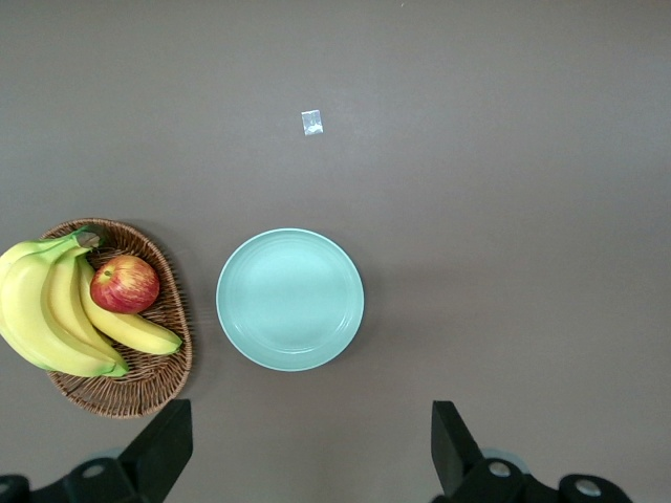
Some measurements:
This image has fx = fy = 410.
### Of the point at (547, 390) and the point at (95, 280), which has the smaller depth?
the point at (95, 280)

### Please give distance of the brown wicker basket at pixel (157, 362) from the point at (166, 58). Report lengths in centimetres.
41.4 cm

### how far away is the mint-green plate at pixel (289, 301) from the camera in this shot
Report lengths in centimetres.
56.8 cm

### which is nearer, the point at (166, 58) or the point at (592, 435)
the point at (166, 58)

